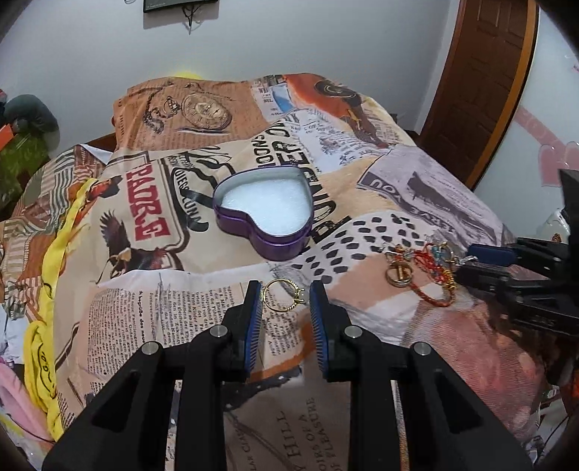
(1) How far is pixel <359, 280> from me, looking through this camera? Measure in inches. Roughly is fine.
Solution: About 6 inches.
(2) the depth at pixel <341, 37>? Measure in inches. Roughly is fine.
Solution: Approximately 41 inches.
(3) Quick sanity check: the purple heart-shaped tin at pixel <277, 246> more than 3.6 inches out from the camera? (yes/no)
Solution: yes
